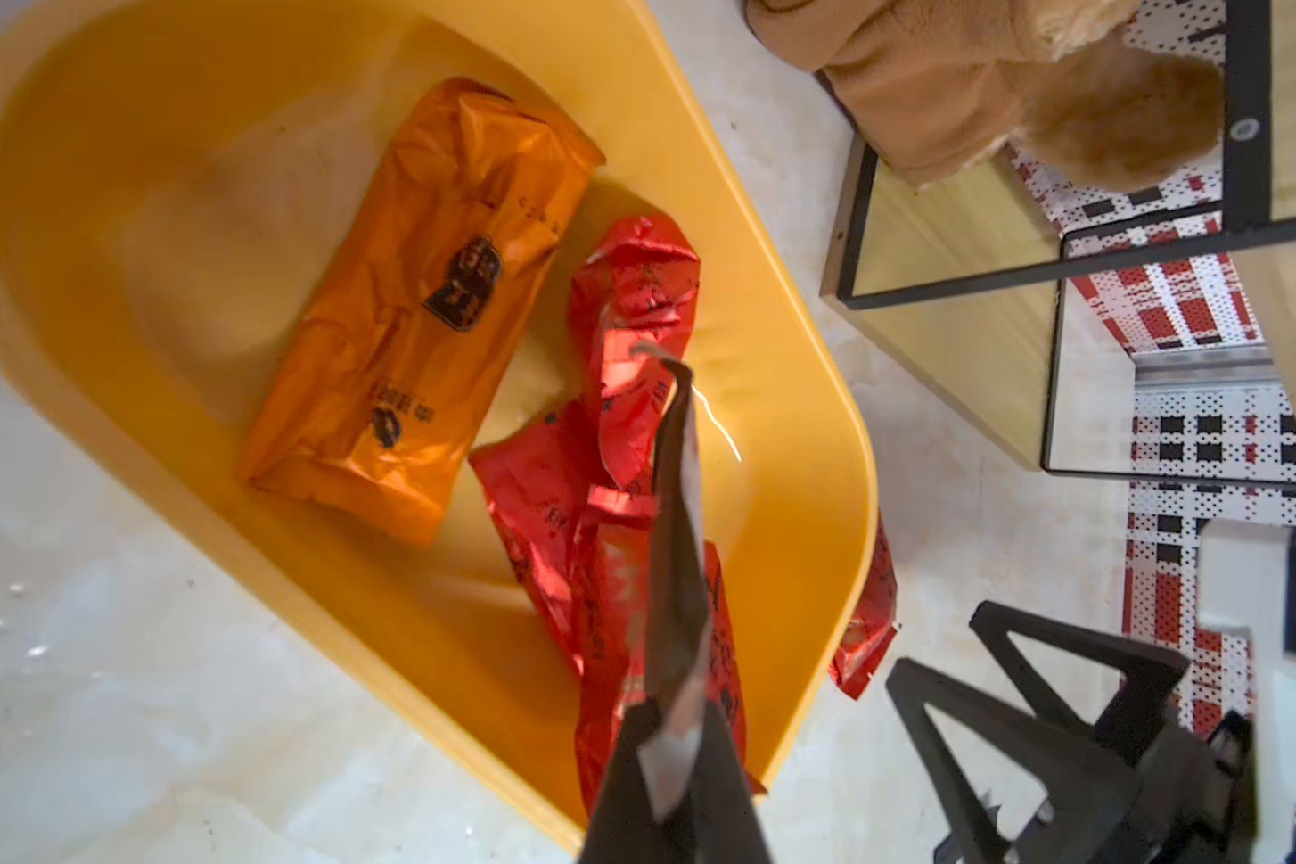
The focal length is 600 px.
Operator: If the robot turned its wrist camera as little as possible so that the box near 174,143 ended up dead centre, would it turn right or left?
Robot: left
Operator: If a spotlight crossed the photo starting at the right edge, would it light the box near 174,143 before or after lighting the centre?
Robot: after
